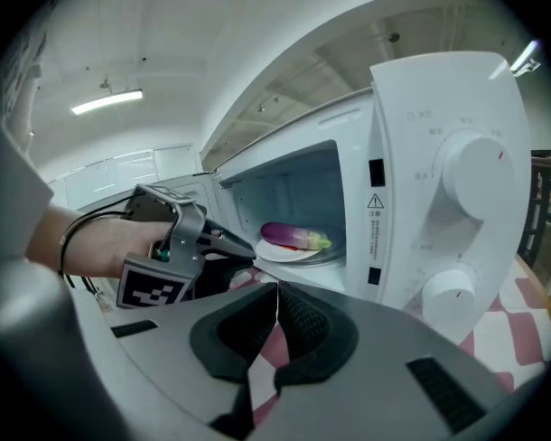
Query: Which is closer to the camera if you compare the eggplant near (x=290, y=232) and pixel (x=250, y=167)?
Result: pixel (x=250, y=167)
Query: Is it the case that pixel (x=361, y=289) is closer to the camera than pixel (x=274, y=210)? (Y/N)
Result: Y
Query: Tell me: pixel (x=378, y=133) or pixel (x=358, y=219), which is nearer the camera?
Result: pixel (x=378, y=133)
